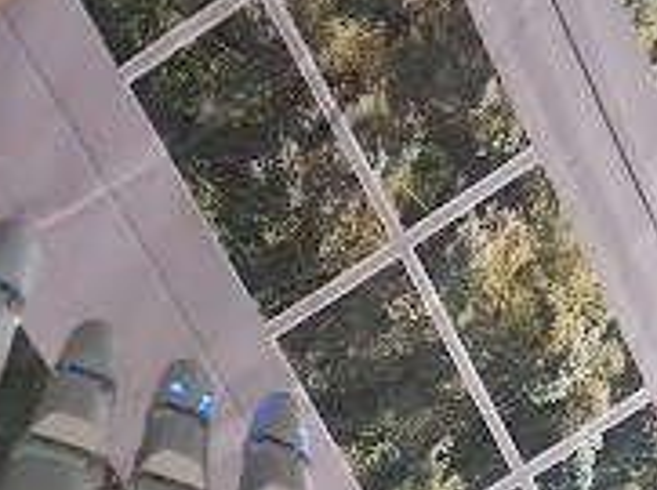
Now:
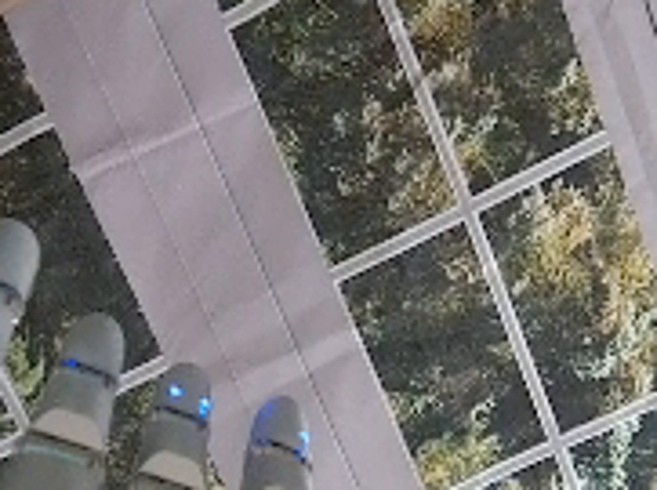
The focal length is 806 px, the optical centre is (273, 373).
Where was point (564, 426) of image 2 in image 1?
[526, 455]
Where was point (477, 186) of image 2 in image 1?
[409, 220]
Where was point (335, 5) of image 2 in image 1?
[239, 47]
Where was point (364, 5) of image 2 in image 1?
[270, 44]
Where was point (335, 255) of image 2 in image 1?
[269, 309]
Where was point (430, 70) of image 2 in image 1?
[346, 105]
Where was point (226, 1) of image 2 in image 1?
[121, 54]
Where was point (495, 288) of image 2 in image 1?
[440, 323]
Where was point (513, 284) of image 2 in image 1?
[458, 316]
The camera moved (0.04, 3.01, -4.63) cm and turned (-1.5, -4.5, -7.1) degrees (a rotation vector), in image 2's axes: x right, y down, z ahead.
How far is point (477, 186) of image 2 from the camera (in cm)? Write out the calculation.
Same point in image 1: (409, 220)
Lens distortion: small, but non-square pixels can throw off triangulation
Depth ≈ 63.1 cm
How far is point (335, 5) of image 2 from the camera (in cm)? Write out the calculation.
Same point in image 1: (239, 47)
Lens distortion: small, but non-square pixels can throw off triangulation
Depth ≈ 61.2 cm
